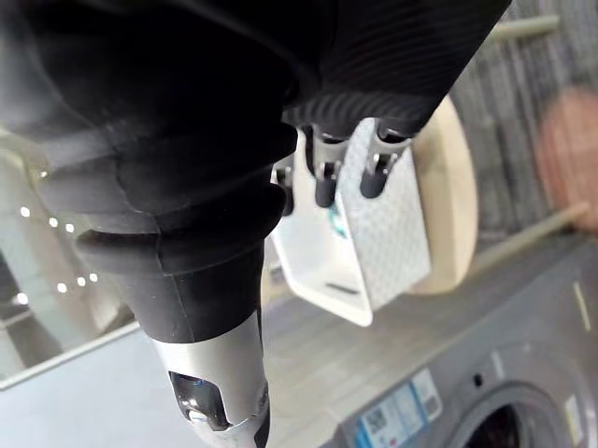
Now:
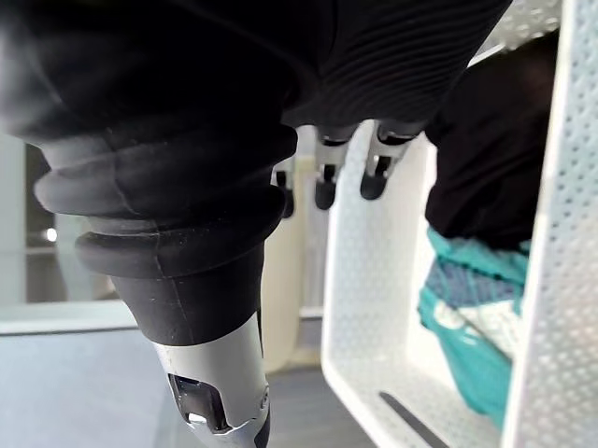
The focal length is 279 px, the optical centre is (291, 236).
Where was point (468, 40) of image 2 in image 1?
on the gripper
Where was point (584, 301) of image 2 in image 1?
hidden
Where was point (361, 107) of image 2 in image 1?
on the gripper
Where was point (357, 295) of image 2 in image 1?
[295, 231]
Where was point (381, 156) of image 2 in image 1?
on the gripper
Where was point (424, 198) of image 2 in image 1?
hidden
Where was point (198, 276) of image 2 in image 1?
on the gripper
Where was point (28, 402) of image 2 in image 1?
[97, 404]
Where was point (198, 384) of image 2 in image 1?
on the gripper
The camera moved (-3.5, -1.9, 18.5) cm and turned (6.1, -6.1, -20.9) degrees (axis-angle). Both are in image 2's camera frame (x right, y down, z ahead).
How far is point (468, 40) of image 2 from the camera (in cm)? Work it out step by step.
Same point in image 1: it moves with the camera, so can't triangulate
Estimated depth ≈ 6.0 cm
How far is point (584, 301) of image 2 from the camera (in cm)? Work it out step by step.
Same point in image 1: hidden, so can't triangulate
Estimated depth ≈ 18.8 cm
